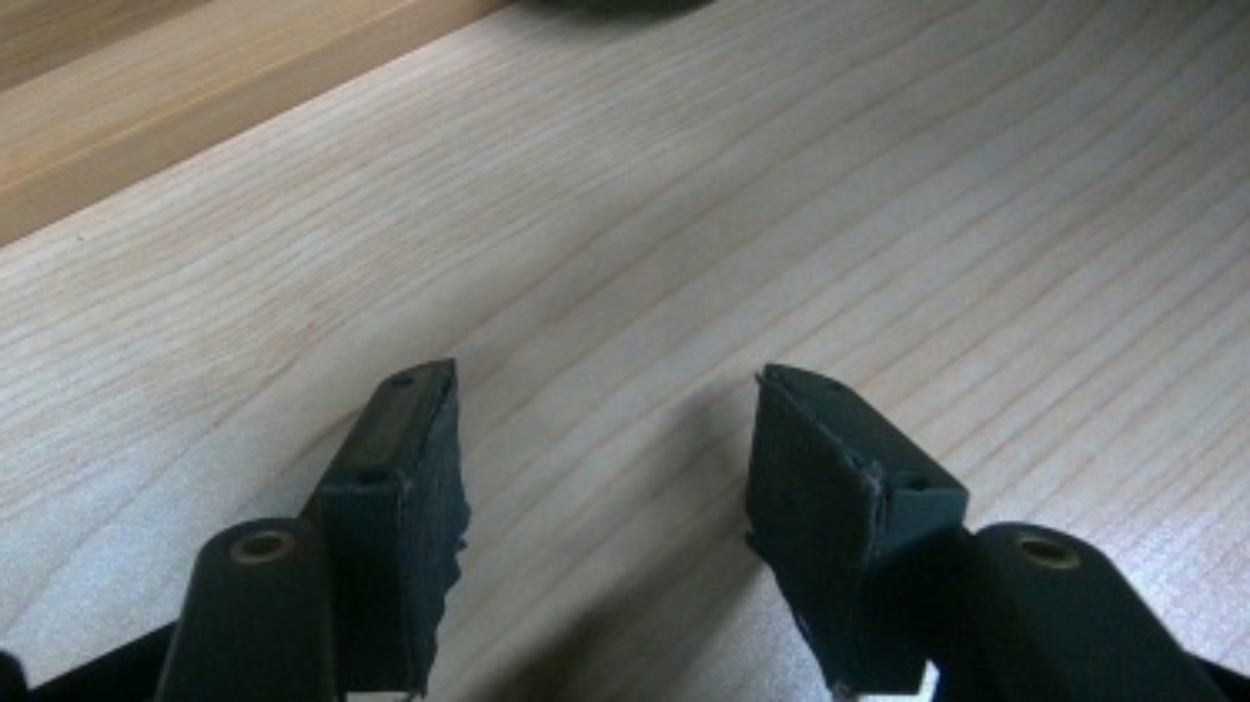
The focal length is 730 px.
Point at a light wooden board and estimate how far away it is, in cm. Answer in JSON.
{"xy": [18, 158], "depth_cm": 11.8}
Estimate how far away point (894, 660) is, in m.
0.074
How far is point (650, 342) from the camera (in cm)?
11.9
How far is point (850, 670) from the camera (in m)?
0.075
